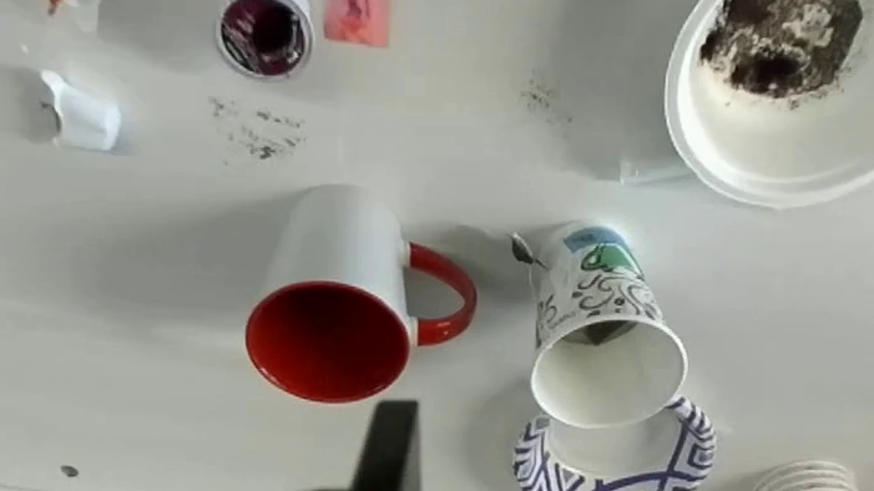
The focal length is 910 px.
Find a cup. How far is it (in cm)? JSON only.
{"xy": [332, 330], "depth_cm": 55.1}
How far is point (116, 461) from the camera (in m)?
0.71
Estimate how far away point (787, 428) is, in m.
0.71
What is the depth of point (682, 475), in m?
0.70
